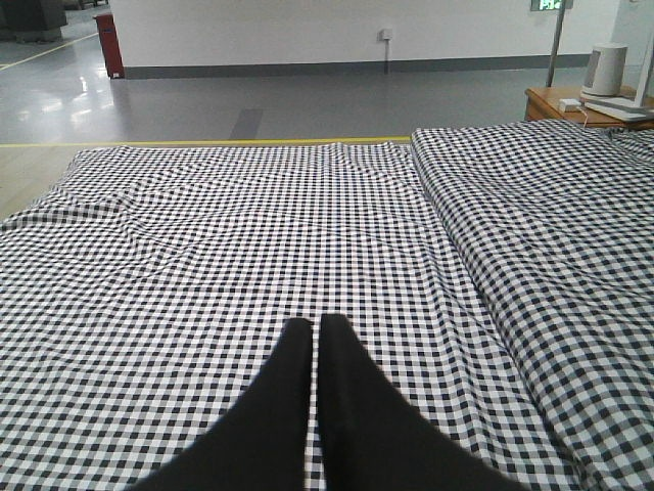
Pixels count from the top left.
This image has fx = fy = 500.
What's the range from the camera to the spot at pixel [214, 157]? About 1.47m.
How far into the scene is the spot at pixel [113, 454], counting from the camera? About 0.61m.
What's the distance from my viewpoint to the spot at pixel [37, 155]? About 3.00m.
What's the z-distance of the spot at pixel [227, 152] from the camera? About 1.50m.
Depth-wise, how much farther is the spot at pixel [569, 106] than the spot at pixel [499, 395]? About 1.08m.
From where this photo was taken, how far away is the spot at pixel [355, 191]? About 1.24m.
